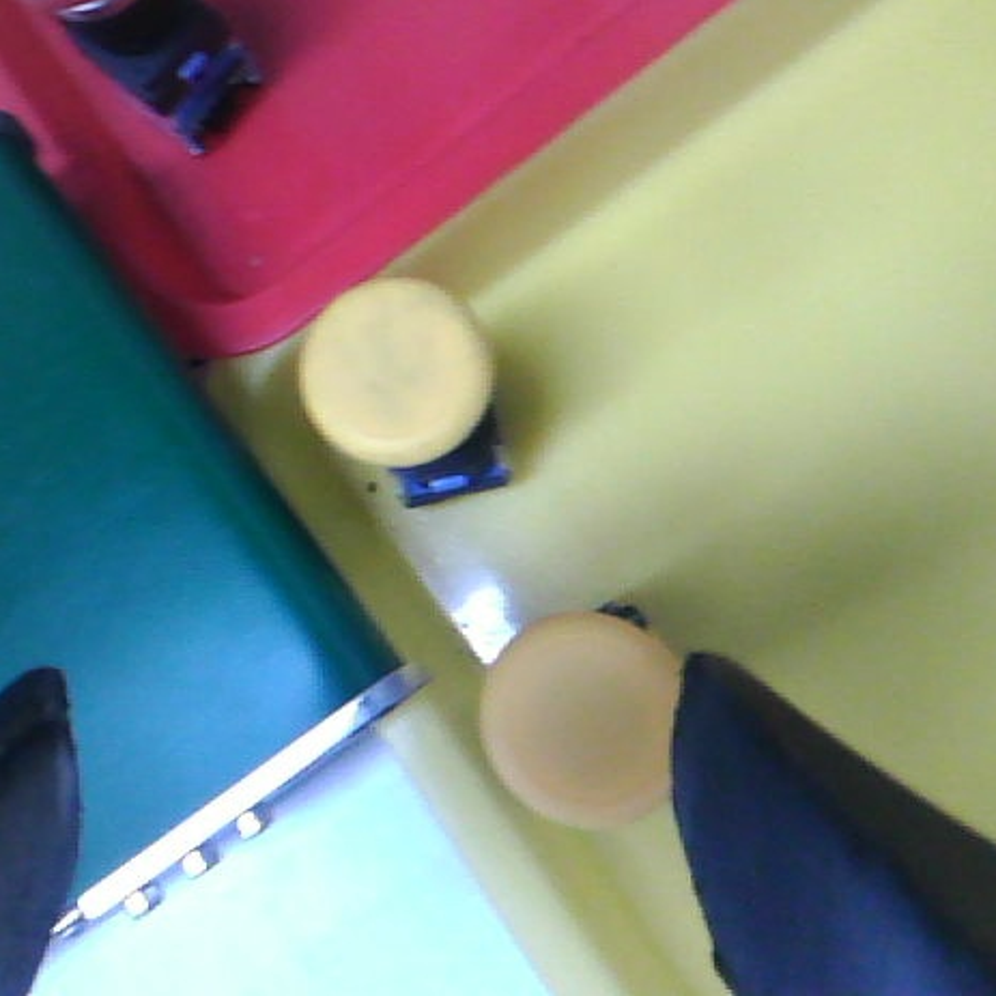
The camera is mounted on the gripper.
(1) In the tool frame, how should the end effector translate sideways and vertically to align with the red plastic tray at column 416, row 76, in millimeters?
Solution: right by 8 millimeters and up by 66 millimeters
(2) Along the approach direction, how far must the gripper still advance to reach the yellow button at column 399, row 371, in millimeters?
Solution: 101 millimeters
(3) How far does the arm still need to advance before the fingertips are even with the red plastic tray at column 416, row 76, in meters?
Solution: 0.215 meters
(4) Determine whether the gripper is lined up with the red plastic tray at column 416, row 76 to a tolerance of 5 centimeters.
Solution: no
